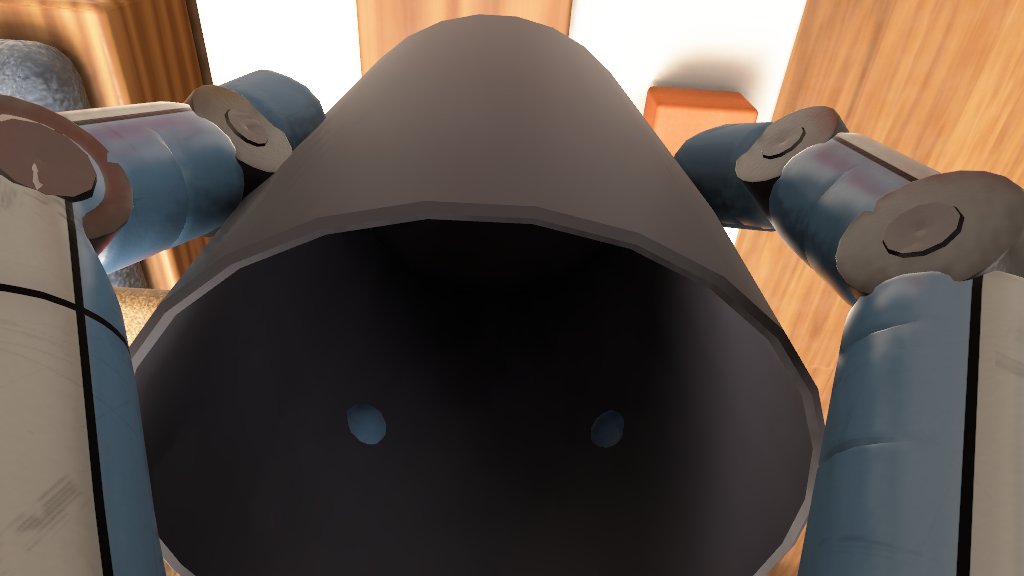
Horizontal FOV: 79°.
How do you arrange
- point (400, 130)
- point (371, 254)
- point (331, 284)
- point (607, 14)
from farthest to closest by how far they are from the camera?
point (607, 14) → point (371, 254) → point (331, 284) → point (400, 130)

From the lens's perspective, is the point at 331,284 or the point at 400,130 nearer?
the point at 400,130

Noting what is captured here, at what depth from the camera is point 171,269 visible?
121.9cm

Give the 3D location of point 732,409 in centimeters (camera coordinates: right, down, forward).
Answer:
(4.1, 2.3, 11.6)

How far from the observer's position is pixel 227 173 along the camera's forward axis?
0.270 ft

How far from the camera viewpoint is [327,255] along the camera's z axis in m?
0.17

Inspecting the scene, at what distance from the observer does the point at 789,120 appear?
97mm

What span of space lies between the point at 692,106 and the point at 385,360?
17.92 inches

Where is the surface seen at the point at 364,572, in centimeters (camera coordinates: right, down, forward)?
(-3.0, 5.8, 12.6)

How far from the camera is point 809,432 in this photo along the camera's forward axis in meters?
0.08

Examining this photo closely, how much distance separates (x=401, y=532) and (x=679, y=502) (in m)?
0.06

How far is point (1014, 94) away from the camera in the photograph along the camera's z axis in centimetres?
127.2

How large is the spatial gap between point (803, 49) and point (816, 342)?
2.530 feet

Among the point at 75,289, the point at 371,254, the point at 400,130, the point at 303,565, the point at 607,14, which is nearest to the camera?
the point at 75,289

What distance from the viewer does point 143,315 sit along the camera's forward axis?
34.87 inches

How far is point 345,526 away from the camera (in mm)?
131

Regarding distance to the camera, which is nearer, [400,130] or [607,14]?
[400,130]

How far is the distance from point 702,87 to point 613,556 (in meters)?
0.55

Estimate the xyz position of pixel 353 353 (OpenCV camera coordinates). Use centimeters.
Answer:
(-4.2, 1.7, 16.3)

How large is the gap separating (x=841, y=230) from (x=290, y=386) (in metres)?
0.11

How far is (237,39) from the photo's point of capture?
1.885 ft

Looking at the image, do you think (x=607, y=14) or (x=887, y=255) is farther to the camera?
(x=607, y=14)

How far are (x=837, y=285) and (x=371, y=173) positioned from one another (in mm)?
57
